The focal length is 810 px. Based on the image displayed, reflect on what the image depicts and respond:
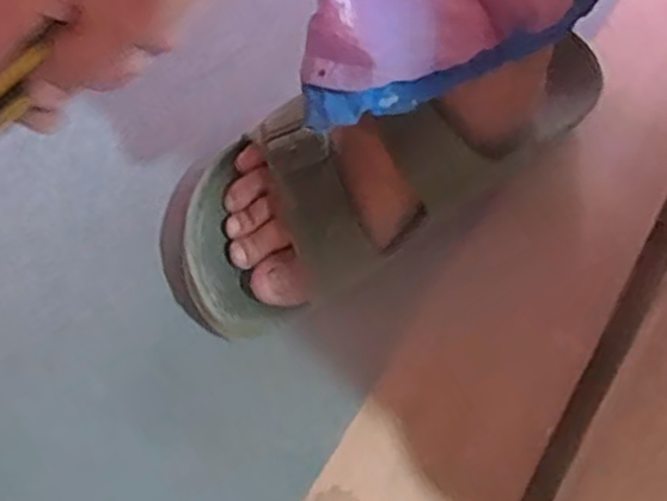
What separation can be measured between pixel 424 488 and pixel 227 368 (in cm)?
12.9

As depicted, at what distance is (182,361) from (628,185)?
31.5 centimetres

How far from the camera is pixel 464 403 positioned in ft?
1.624

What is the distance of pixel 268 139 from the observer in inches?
18.64

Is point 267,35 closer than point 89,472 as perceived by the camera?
No

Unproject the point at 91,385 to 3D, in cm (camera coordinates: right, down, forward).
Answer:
(-14.2, 8.0, 46.9)

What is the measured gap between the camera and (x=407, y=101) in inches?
13.18

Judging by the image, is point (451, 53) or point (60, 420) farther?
point (60, 420)

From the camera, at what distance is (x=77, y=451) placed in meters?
0.457

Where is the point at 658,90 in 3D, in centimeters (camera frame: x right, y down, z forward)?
(22.5, -11.3, 59.5)

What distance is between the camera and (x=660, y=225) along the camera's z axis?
55.8 cm

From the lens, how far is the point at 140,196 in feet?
1.612

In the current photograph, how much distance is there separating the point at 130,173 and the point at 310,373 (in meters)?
0.164

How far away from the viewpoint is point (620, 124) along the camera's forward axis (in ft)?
1.890

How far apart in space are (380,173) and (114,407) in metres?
0.204

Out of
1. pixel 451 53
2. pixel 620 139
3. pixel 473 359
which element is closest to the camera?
pixel 451 53

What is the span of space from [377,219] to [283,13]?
0.181m

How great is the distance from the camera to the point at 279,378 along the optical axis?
48.2cm

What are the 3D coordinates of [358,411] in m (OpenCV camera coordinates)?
(0.013, 0.092, 0.477)

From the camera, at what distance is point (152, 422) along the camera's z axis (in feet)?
1.537

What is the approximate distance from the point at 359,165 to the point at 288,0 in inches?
6.65

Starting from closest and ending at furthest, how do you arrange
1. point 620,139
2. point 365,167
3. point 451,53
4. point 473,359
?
point 451,53 → point 365,167 → point 473,359 → point 620,139

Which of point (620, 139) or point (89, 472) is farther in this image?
point (620, 139)
